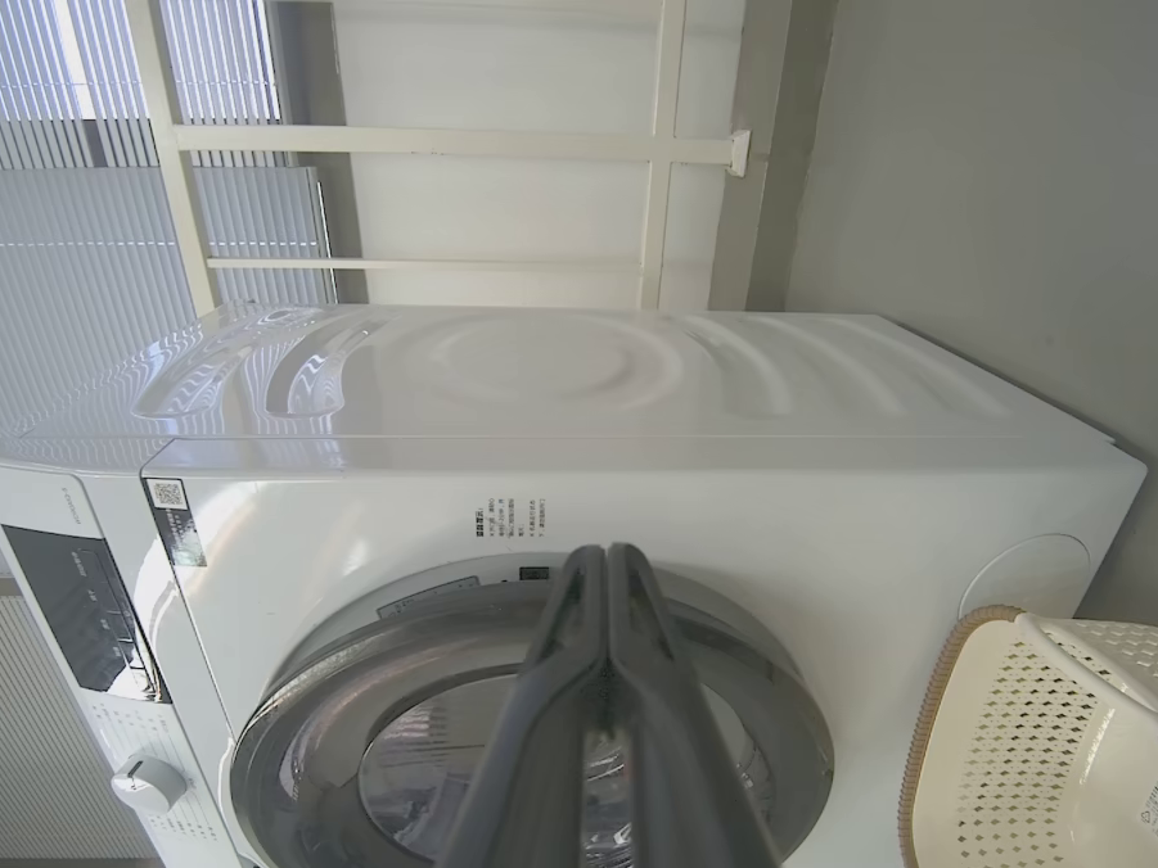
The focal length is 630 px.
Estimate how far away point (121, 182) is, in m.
0.932
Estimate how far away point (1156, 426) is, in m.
0.416
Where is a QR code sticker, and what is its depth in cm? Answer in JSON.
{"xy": [167, 492], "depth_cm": 37.2}
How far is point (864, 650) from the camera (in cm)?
47.1
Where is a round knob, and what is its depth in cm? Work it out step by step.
Position in the image: (151, 785)
Opposite edges: (121, 768), (175, 802)
Size in pixels = sqrt((175 - 121)**2 + (802 - 768)**2) = 64 px
Actual size ~ 5.1 cm
Depth = focal length * actual size / size in pixels = 630 * 5.1 / 64 = 50.2 cm
